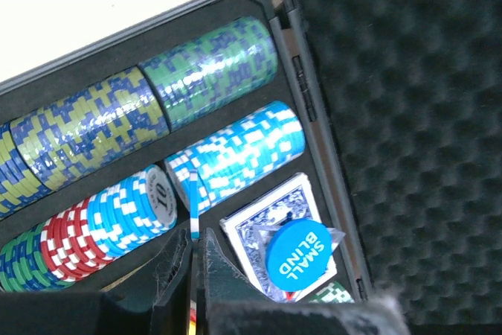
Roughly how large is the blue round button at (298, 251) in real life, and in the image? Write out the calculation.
Physical span ≈ 4.9 cm
Edges: (285, 290), (310, 220)
Apparent span = √((310 - 285)² + (290 - 220)²) = 74 px
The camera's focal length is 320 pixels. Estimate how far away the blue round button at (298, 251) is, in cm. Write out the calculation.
Depth = focal length × physical span / apparent span = 320 × 4.9 / 74 = 21.2 cm
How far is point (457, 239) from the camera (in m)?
0.247
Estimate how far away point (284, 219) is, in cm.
21.2
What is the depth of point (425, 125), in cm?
21.1
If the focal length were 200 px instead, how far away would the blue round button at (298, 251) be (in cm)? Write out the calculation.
Depth = focal length × physical span / apparent span = 200 × 4.9 / 74 = 13.2 cm
